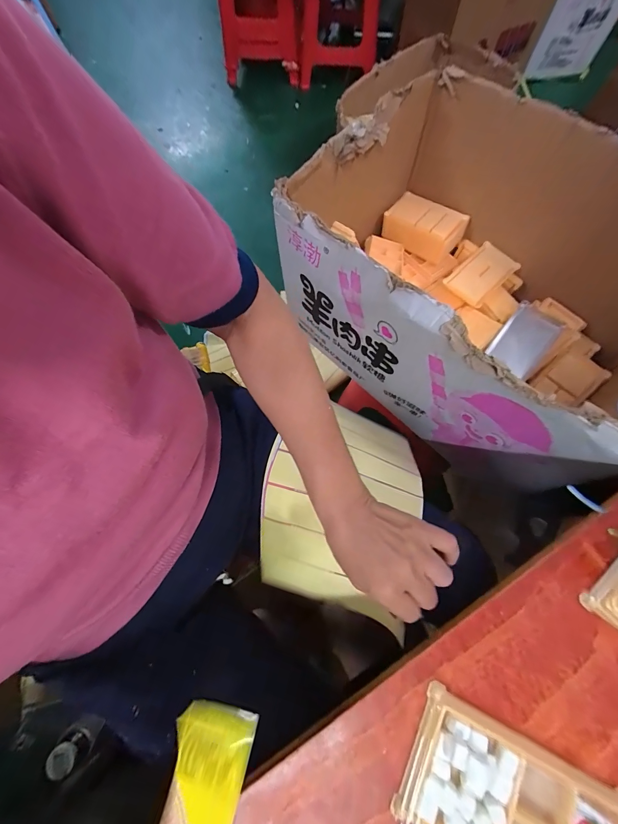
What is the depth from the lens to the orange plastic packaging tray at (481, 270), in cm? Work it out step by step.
Edges: (457, 296), (503, 252)
True span across the line of sight: about 11.9 cm
Span in the image = sqrt((503 - 457)^2 + (296 - 252)^2) = 64 px
Focal length: about 320 px
Depth = focal length * true span / span in the image = 320 * 11.9 / 64 = 59.5 cm
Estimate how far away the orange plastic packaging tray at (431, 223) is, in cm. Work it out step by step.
Edges: (384, 212), (459, 243)
True span across the line of sight: about 16.3 cm
Span in the image = sqrt((459 - 384)^2 + (243 - 212)^2) = 81 px
Depth = focal length * true span / span in the image = 320 * 16.3 / 81 = 64.4 cm
